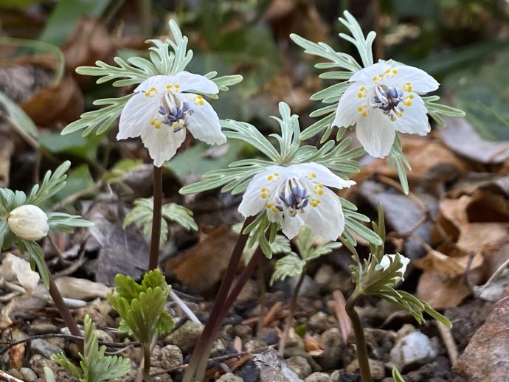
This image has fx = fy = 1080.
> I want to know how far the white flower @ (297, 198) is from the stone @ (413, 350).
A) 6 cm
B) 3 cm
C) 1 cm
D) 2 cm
A) 6 cm
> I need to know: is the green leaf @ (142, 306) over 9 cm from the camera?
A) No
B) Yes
B) Yes
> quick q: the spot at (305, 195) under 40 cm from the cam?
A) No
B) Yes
B) Yes
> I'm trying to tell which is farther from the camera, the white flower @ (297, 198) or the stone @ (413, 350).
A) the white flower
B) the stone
B) the stone
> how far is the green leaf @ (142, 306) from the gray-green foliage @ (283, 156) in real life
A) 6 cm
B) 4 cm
B) 4 cm
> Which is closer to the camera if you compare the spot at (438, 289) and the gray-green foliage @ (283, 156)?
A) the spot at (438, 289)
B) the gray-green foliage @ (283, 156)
B) the gray-green foliage @ (283, 156)
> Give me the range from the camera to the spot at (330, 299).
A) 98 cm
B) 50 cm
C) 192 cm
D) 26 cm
D) 26 cm
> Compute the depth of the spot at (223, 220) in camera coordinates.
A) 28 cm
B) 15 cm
A) 28 cm
